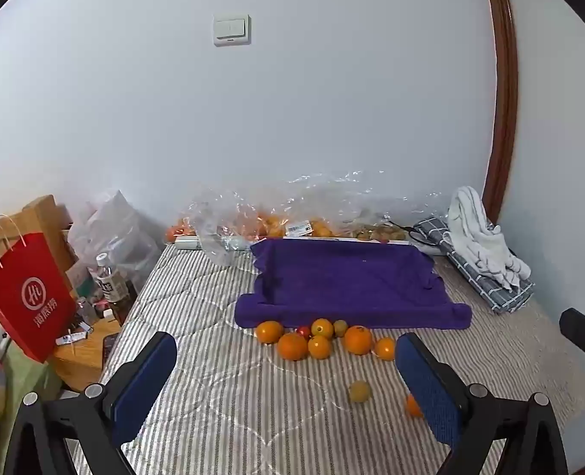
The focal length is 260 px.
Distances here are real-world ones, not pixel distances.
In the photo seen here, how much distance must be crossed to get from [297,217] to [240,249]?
6.18 inches

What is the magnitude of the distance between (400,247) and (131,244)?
25.54 inches

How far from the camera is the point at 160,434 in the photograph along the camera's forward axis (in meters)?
0.215

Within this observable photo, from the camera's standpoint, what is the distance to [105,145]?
1.882ft

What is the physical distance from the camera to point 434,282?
17.51 inches

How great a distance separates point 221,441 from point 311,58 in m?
0.738

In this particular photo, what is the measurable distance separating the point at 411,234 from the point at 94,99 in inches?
37.01

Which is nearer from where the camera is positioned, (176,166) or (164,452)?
(164,452)

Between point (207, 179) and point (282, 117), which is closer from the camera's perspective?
point (282, 117)

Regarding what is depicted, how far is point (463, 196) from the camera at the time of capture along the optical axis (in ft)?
1.799

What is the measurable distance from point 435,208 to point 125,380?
708mm

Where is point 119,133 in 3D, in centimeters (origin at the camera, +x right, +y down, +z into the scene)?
(-46.7, -29.4, 56.6)

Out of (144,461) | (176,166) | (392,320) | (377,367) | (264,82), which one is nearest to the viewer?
(144,461)

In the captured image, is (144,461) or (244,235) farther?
(244,235)

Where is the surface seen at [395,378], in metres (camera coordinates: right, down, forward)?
(0.144, 0.191, 0.304)

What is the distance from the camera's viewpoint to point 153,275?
1.608 ft

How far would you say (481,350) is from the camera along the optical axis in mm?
331

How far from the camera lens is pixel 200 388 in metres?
0.283

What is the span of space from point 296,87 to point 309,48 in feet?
0.361

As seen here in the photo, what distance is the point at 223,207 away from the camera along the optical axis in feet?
1.944

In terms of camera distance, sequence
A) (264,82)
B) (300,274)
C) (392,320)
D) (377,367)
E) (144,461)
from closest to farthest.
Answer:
1. (144,461)
2. (377,367)
3. (392,320)
4. (300,274)
5. (264,82)

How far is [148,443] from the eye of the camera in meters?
0.201

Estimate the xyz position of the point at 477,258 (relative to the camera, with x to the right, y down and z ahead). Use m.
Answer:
(0.405, 0.038, 0.474)
